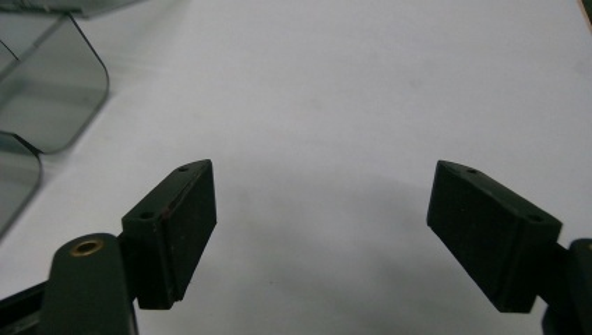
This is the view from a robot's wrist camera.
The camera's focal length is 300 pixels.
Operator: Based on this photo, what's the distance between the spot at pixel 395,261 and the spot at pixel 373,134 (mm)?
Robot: My estimate is 63 mm.
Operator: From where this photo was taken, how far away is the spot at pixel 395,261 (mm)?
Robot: 117 mm or so.
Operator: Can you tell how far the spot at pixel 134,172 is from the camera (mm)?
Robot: That's 147 mm.
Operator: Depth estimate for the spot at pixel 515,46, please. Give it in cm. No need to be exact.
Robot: I'd estimate 18 cm.
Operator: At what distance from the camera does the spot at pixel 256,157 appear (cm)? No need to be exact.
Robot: I'd estimate 15 cm.
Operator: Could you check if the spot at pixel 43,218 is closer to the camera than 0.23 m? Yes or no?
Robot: yes
